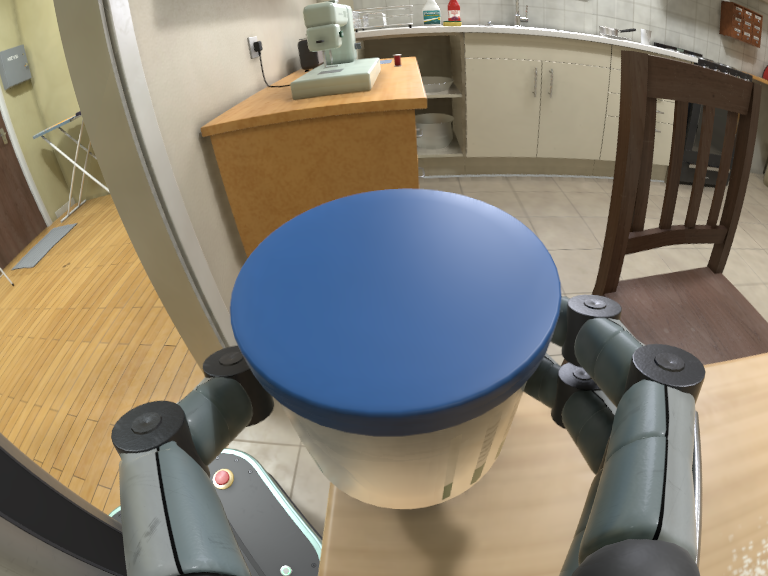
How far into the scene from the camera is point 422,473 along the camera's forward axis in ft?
0.30

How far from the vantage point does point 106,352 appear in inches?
52.34

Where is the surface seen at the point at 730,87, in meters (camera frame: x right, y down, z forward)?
(0.694, -0.401, 0.473)

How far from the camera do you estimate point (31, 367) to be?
4.172 ft

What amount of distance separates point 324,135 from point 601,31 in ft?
7.26

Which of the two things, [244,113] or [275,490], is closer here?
[275,490]

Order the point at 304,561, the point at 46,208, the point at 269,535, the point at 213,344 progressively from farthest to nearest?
the point at 46,208 > the point at 213,344 > the point at 269,535 > the point at 304,561

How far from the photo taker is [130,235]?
786mm

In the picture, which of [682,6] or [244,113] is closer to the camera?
[244,113]

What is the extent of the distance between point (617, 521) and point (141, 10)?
1.01 meters

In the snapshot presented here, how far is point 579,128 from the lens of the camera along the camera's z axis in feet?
6.32

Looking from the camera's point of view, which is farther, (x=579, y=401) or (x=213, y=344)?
(x=213, y=344)

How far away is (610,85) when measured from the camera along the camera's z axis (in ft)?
5.68

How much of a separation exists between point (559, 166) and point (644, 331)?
186.6 cm

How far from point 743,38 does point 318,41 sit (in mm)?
3251

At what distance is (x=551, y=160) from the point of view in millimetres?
2138

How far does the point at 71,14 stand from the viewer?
0.44m

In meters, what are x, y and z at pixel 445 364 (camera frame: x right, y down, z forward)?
(0.012, 0.015, 0.073)

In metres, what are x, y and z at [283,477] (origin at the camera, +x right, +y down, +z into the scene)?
(-0.267, 0.504, 0.918)

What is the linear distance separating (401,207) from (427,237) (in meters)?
0.02

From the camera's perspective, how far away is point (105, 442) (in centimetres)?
99.2

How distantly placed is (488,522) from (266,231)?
1063mm

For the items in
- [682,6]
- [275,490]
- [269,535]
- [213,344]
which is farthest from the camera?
[682,6]
